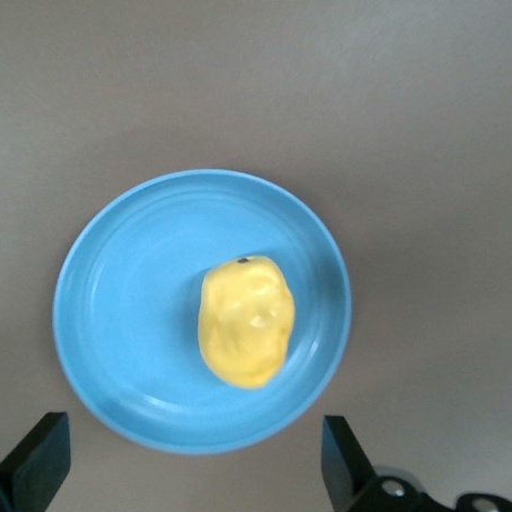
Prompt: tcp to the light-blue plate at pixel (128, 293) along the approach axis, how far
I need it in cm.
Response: 13.2 cm

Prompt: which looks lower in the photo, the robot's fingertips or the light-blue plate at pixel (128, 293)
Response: The robot's fingertips

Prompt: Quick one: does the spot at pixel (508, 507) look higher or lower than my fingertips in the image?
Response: Lower

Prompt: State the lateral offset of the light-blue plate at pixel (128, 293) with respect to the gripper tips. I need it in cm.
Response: Left by 5.6 cm

